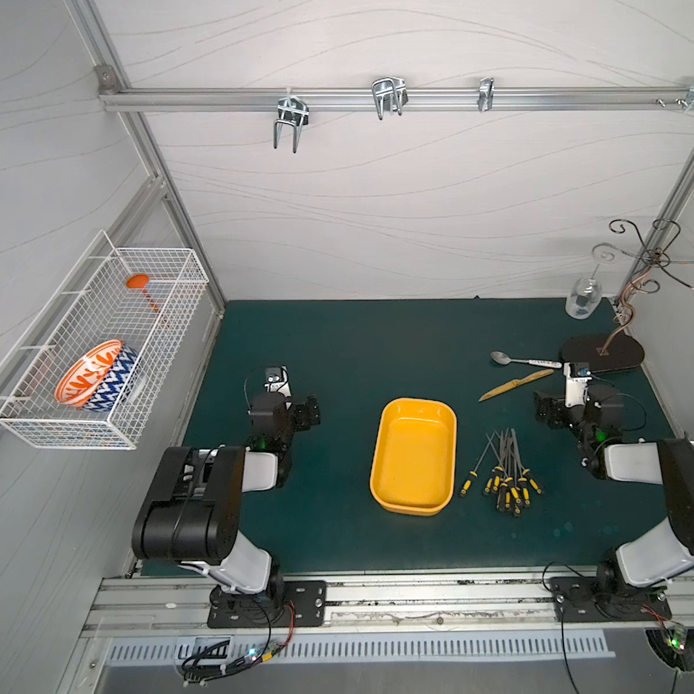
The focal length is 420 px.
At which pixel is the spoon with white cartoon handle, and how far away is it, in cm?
(495, 356), 109.5 cm
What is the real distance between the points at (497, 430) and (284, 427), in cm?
47.3
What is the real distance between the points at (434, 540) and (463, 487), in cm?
11.9
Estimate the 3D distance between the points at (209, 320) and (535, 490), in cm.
97.9
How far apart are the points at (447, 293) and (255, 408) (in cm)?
68.5
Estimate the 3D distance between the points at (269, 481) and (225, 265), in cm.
70.8
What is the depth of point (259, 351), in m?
1.102
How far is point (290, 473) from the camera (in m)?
0.751
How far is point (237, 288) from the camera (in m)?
1.221
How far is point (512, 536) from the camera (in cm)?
83.0
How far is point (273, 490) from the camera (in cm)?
67.5
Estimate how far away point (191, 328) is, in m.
0.764
